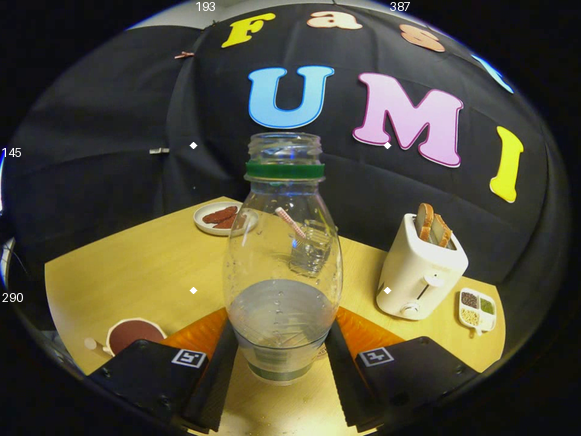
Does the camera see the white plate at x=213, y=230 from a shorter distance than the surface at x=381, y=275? Nope.
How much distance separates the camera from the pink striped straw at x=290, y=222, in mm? The depth is 80 millimeters.
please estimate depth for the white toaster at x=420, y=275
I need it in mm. I'd estimate 228 millimeters.
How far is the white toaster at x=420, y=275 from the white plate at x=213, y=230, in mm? About 488 millimeters.
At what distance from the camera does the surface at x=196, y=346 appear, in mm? Depth: 74 millimeters.
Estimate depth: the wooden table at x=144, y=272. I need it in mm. I'd say 319 millimeters.
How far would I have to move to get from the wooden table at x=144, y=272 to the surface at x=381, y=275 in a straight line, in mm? It comes to 496 millimeters.
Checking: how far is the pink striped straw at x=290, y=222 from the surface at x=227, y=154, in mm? It comes to 807 millimeters.
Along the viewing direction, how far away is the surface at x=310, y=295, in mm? It's roughly 83 millimeters from the lens.
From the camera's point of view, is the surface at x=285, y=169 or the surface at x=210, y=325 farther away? The surface at x=210, y=325 is more distant.
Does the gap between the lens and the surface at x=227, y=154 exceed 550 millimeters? Yep.
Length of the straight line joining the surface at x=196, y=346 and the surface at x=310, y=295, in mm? Estimated: 70 millimeters.
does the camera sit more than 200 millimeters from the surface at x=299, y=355 Nope.
